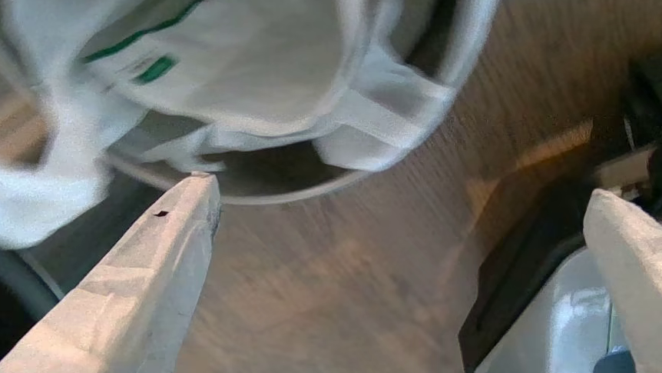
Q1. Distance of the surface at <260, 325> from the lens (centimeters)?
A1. 73.8 cm

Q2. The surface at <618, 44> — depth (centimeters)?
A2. 47.2 cm

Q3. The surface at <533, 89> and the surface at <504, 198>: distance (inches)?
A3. 5.0 in

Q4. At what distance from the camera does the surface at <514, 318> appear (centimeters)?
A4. 33.0 cm

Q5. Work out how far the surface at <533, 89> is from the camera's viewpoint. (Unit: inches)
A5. 19.9 in

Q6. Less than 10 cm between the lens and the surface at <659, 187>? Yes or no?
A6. No

